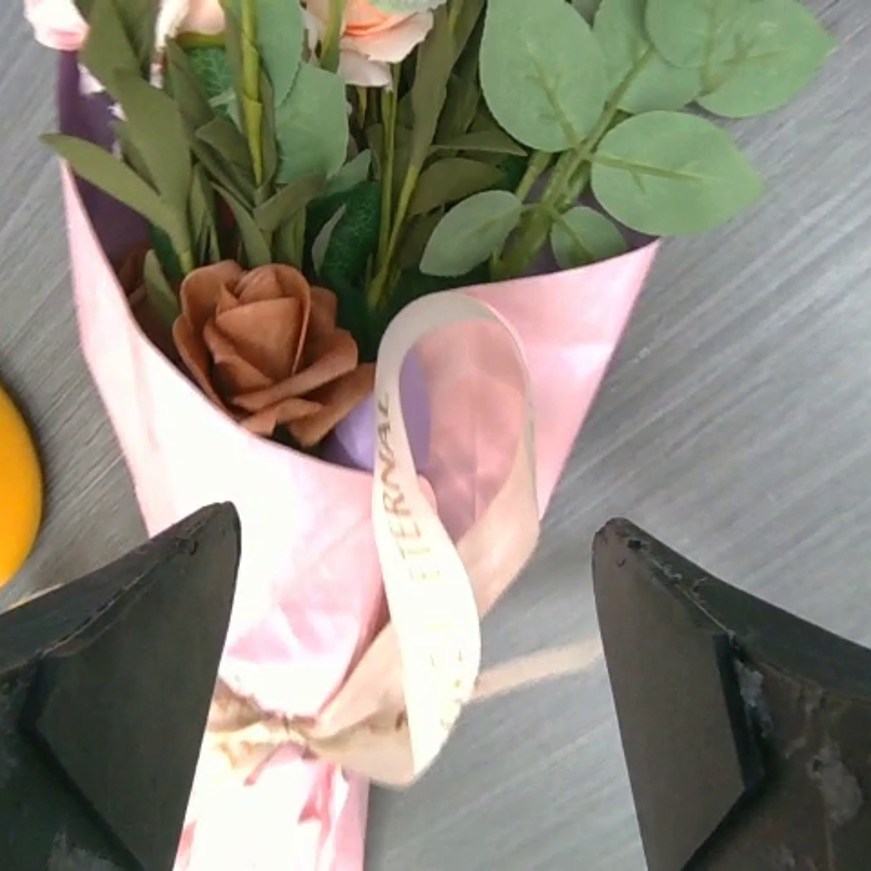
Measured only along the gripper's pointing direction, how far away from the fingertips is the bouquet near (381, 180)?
11.8 cm.
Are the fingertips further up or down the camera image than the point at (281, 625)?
Up.
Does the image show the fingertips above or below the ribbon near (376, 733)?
Above.
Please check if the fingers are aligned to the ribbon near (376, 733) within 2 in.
No.
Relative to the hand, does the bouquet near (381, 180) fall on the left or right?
Left.
